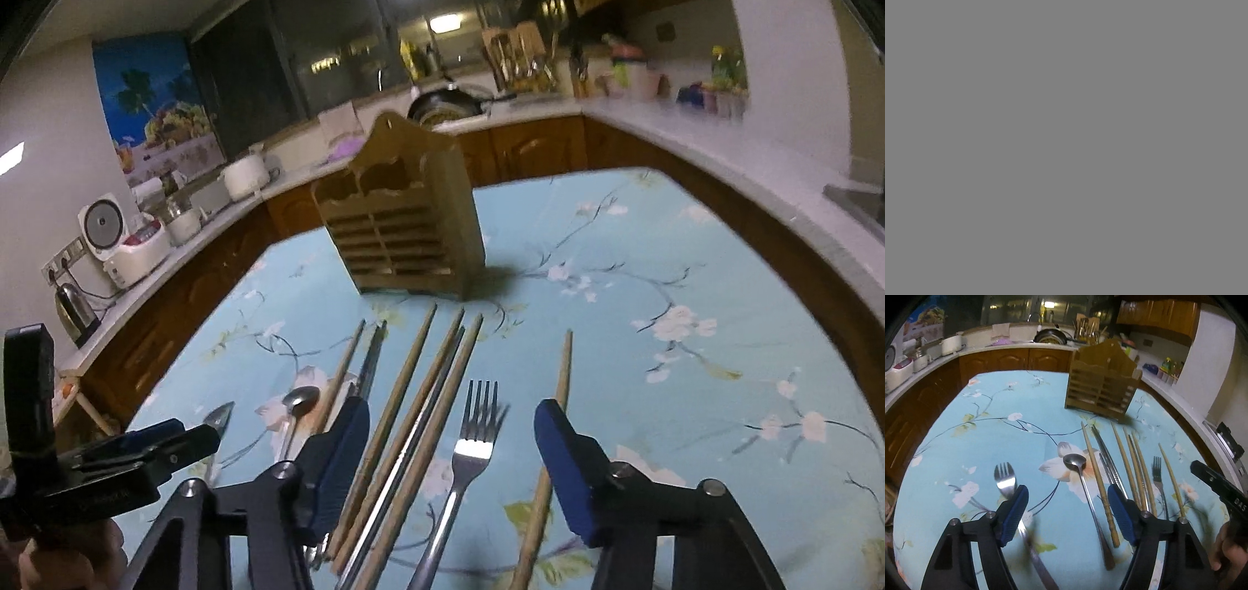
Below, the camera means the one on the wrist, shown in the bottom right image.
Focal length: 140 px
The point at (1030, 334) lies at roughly 44 in from the camera.
